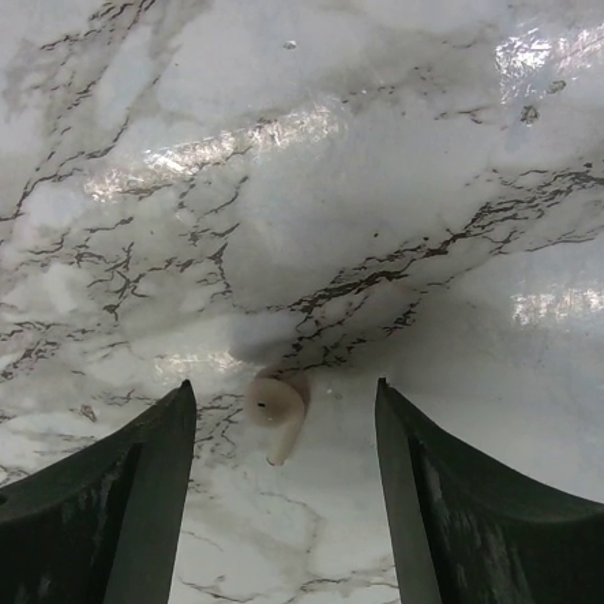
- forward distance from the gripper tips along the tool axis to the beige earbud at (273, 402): 1.1 cm
